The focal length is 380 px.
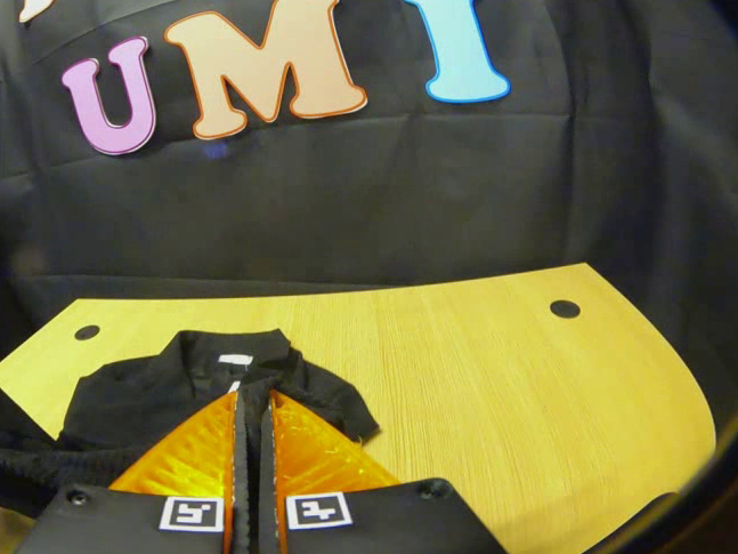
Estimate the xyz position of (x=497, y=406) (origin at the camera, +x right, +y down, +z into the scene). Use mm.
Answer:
(171, 172, 421)

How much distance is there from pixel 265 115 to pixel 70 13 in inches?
25.89

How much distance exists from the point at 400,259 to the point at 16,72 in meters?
1.191

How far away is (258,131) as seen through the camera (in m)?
0.686

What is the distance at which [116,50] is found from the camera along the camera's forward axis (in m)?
0.563

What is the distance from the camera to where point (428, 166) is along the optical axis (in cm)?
70.5

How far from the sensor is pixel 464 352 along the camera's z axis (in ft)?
1.722

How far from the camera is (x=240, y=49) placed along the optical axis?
23.58 inches

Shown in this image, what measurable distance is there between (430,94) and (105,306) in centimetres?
85.0

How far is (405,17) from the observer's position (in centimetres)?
57.3

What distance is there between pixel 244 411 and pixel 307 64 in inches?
28.46

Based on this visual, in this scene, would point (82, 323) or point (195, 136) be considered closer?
point (82, 323)

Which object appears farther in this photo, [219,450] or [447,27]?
[447,27]

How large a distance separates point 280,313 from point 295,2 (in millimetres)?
695

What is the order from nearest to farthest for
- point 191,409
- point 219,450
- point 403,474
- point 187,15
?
1. point 219,450
2. point 403,474
3. point 191,409
4. point 187,15

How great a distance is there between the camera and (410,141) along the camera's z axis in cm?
68.7

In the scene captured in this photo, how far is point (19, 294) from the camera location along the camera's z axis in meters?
0.867

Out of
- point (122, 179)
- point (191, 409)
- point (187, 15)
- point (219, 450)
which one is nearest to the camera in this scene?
point (219, 450)

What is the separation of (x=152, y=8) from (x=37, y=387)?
92.2 centimetres

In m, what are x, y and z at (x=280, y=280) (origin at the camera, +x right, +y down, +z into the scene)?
(-0.198, 0.007, 0.829)

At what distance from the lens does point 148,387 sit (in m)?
0.432

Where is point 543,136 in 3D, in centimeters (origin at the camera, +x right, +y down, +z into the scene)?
(38.0, -30.1, 66.0)

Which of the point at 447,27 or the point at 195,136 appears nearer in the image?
the point at 447,27
